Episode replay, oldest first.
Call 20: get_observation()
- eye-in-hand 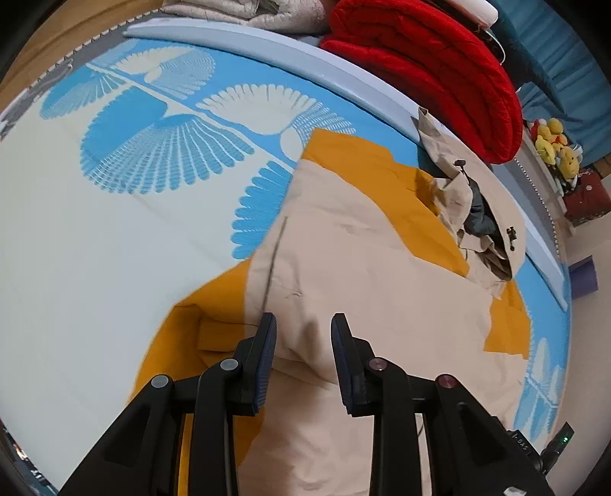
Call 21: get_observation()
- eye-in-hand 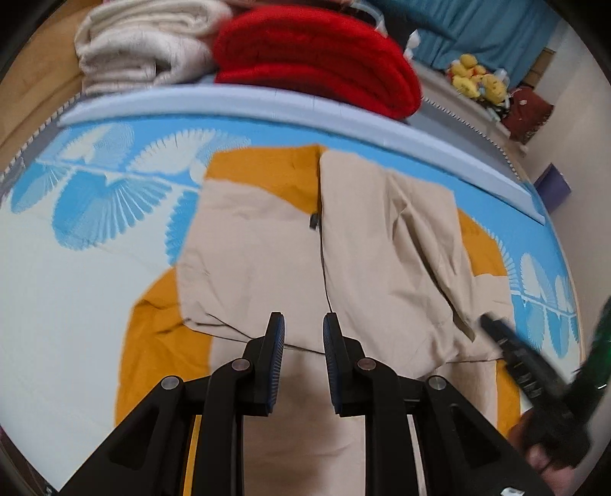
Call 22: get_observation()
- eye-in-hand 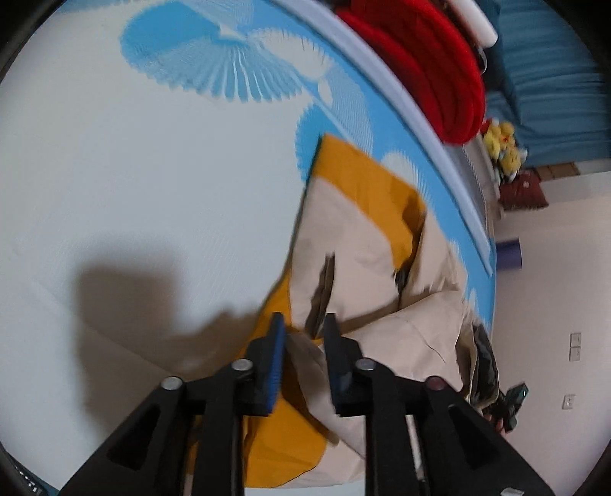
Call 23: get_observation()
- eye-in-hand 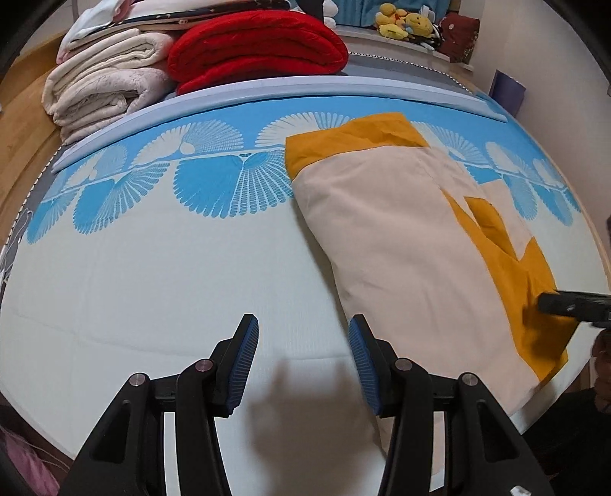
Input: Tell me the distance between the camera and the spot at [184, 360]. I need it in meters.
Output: Approximately 0.21 metres.
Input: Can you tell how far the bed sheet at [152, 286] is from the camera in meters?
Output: Approximately 0.25 metres.
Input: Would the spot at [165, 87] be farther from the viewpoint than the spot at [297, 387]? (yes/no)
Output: yes
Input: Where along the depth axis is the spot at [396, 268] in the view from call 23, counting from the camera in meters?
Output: Its depth is about 0.19 metres.
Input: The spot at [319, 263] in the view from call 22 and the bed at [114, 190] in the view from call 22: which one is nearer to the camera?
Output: The bed at [114, 190] in the view from call 22 is closest.
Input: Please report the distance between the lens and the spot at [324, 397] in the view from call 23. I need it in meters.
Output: 0.20 metres.
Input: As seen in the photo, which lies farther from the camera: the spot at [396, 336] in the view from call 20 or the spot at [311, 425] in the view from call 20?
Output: The spot at [396, 336] in the view from call 20 sits farther back.
